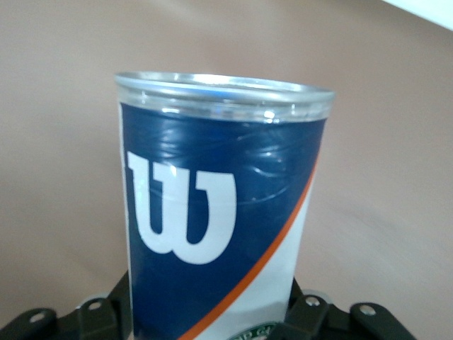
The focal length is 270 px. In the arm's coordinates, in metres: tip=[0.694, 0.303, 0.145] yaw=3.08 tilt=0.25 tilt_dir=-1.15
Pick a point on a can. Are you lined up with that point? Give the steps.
Can: at (220, 205)
Where the gripper would land: (210, 270)
Offset right in the image ≈ 0.018 m
Offset up in the image ≈ 0.040 m
Image right, in the arm's axes = (cos(yaw), sin(yaw)) = (cos(3.08), sin(3.08)) = (-0.998, 0.062)
Image up, in the arm's axes = (-sin(yaw), cos(yaw)) = (-0.062, -0.998)
Move = offset right * image right + offset up * image up = 0.018 * (-0.998, 0.062) + 0.040 * (-0.062, -0.998) = (-0.020, -0.039) m
New position = tip + move = (0.694, 0.303) + (-0.020, -0.039) = (0.674, 0.264) m
Length of the move = sqrt((-0.020)^2 + (-0.039)^2) = 0.044 m
Lined up (within 0.02 m)? 0.044 >= 0.02, so no
